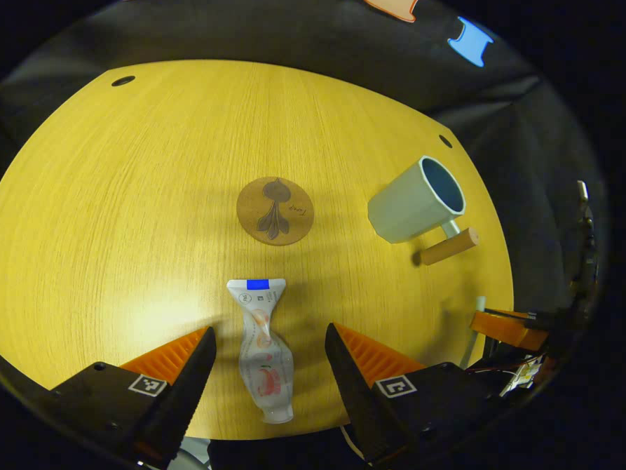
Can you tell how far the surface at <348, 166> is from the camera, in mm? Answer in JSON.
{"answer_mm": 302}
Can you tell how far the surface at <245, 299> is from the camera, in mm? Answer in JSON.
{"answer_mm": 162}
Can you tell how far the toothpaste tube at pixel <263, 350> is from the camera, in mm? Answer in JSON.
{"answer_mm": 150}
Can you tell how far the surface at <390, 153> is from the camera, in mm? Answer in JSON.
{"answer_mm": 363}
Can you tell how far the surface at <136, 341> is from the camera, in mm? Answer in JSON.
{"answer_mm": 126}
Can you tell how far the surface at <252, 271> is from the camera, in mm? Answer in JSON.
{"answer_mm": 196}
